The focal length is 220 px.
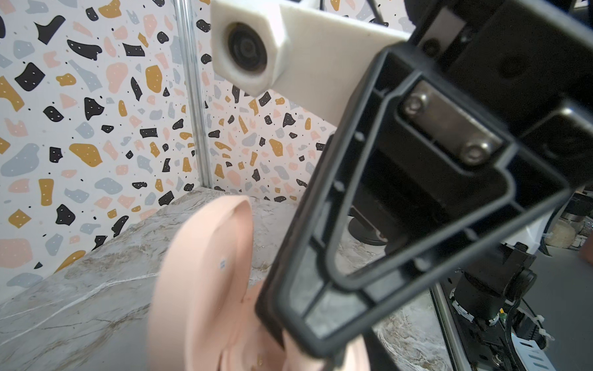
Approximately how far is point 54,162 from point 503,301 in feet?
2.724

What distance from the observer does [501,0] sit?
0.205 ft

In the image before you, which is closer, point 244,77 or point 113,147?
point 244,77

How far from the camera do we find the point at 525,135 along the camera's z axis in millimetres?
64

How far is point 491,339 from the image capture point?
339 mm

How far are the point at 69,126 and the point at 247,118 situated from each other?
425 mm

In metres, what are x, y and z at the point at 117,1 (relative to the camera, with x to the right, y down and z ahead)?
(-0.394, -0.378, 0.496)

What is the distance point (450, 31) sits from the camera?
0.245 feet

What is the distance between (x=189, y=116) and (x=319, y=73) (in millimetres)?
746

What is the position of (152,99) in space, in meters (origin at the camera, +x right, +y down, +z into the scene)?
(-0.391, -0.217, 0.603)

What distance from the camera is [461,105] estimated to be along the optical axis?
6.5cm

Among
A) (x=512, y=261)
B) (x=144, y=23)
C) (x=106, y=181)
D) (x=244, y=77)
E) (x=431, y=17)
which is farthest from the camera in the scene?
(x=144, y=23)

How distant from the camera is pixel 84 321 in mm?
341

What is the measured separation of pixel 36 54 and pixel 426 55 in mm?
606

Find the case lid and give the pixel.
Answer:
[201, 285]

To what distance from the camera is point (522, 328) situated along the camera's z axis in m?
0.371

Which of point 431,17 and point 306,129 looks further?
point 306,129

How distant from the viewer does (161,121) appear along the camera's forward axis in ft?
2.101
